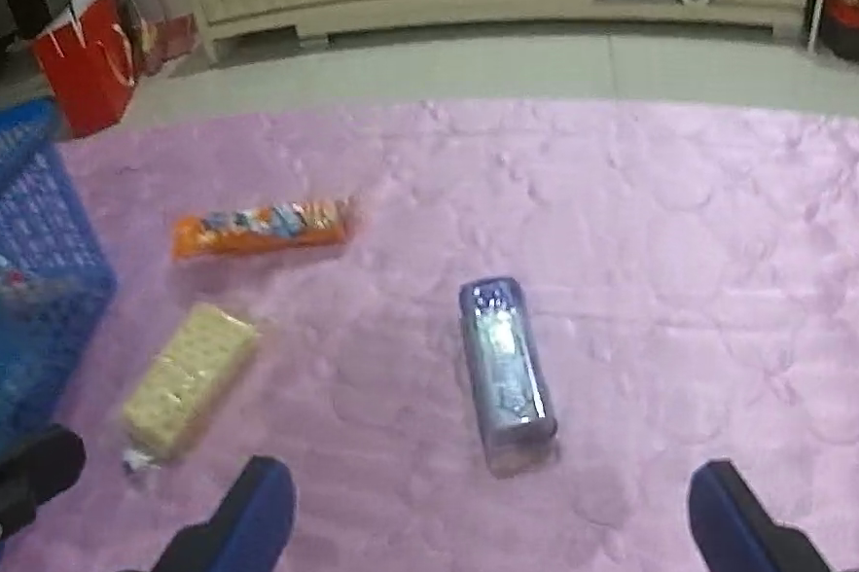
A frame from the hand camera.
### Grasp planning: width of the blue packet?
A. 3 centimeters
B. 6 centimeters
A. 3 centimeters

